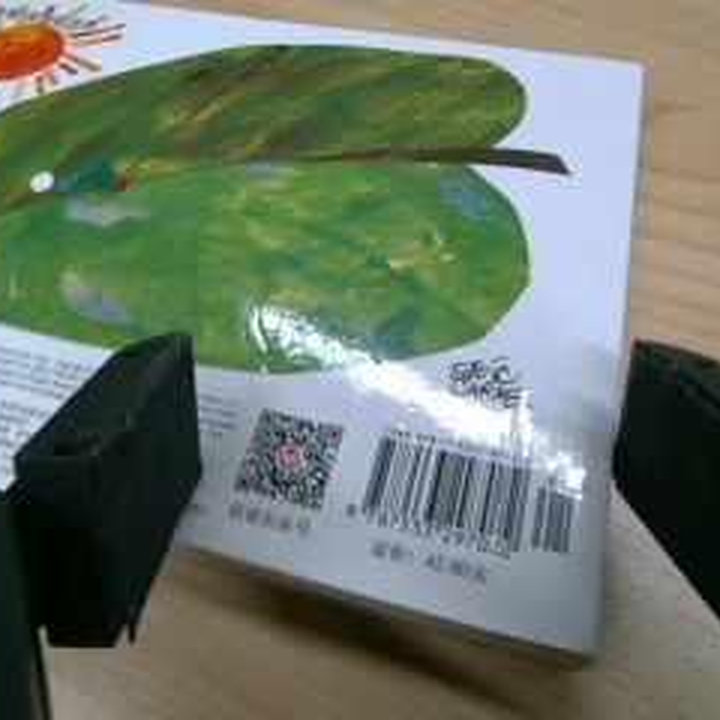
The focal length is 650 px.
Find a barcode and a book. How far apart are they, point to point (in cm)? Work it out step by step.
Barcode: pixel (457, 490), depth ≈ 9.1 cm
Book: pixel (109, 172), depth ≈ 13.5 cm
Gap in the image plane ≈ 8.7 cm
Depth gap = 13.5 - 9.1 = 4.4 cm
Distance = √(gap in the image plane² + depth gap²) = √(8.7² + 4.4²) = 9.7 cm
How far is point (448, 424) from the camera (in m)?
0.10
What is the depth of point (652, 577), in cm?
10.8
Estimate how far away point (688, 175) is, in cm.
15.2
